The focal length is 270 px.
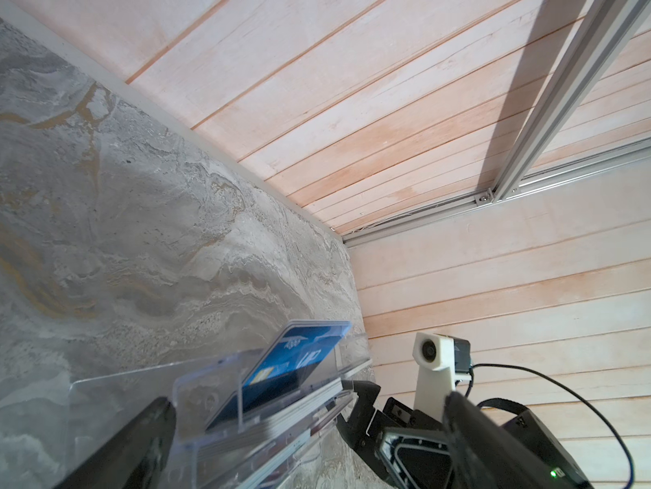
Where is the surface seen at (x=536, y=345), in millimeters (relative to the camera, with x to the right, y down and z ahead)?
(472, 213, 649)

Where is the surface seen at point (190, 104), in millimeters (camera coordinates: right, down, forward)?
(-133, -126, 261)

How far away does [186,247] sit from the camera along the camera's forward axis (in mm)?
209

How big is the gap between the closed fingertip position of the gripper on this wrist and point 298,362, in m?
0.04

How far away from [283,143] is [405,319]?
55.9cm

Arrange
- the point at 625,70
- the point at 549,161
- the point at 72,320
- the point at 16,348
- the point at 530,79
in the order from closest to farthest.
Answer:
the point at 16,348 < the point at 72,320 < the point at 530,79 < the point at 625,70 < the point at 549,161

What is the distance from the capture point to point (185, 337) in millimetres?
185

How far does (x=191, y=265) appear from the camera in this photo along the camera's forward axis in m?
0.21

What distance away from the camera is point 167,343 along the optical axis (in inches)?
6.73

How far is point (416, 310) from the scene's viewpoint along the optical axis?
73.3 centimetres

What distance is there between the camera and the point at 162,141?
0.700 feet

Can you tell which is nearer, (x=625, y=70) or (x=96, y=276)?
(x=96, y=276)

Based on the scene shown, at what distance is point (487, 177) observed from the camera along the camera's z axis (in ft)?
2.12

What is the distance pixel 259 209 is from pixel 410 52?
22.2 cm

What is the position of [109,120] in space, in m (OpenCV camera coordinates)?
(-0.144, -0.077, 0.173)

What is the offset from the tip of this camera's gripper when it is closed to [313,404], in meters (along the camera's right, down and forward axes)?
(0.001, 0.024, 0.047)

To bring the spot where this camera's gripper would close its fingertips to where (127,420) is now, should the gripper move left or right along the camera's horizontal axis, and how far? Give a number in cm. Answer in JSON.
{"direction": "left", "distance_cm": 9.9}

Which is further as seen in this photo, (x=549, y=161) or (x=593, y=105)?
(x=549, y=161)

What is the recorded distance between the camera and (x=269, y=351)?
0.10 meters

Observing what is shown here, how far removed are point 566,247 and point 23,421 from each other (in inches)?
34.06

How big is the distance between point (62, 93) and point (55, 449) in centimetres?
17.4

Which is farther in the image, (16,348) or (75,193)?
(75,193)

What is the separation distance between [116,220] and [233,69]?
0.16 meters

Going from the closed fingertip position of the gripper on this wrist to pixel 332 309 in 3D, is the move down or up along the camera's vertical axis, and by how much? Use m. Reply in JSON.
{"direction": "down", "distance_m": 0.057}

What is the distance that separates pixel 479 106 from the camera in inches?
15.98

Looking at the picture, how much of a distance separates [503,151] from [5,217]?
66.3cm

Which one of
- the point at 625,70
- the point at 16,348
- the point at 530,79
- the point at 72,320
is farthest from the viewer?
the point at 625,70
